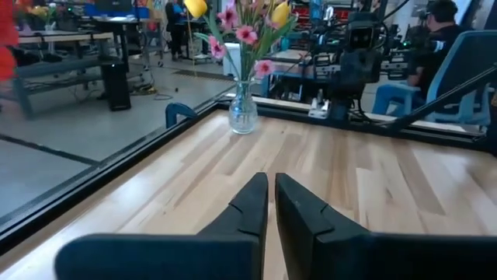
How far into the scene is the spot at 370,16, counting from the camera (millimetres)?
Approx. 510 millimetres.
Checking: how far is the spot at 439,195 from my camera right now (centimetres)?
Approx. 43.9 centimetres.
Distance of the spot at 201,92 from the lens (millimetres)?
Approx. 4075 millimetres.
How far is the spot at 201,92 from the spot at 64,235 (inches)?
Approx. 153.6 inches.
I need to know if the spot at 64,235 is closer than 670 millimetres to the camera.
Yes.
